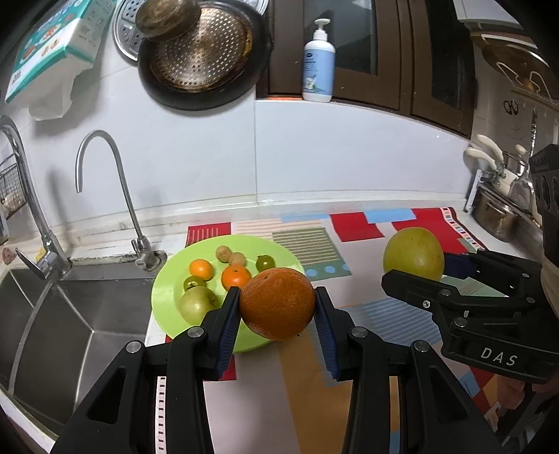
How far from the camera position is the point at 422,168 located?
448 mm

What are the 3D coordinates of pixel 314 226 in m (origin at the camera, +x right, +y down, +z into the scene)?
(0.075, -0.022, 0.424)

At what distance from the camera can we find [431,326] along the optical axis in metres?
0.23

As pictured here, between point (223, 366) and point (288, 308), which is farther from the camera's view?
point (288, 308)

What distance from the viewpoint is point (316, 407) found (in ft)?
0.53

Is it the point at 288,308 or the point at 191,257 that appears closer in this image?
the point at 288,308

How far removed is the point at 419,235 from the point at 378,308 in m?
0.18

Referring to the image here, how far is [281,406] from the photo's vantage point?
0.534 feet

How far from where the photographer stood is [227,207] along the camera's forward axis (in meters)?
0.41

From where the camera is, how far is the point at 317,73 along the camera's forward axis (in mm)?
306

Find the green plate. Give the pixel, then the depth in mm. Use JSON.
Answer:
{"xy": [168, 279], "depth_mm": 281}

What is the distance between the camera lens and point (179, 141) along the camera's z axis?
33.0cm

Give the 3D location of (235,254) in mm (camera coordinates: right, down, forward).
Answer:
(-62, 26, 316)

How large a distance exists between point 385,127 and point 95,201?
659mm

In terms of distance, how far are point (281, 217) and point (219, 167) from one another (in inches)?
6.21

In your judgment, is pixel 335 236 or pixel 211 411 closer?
pixel 211 411

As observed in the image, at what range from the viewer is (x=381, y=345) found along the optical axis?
65 mm

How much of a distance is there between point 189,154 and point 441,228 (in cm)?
60.2

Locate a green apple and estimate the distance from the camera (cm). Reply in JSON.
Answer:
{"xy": [196, 304], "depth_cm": 21.6}

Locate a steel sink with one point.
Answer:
(70, 314)
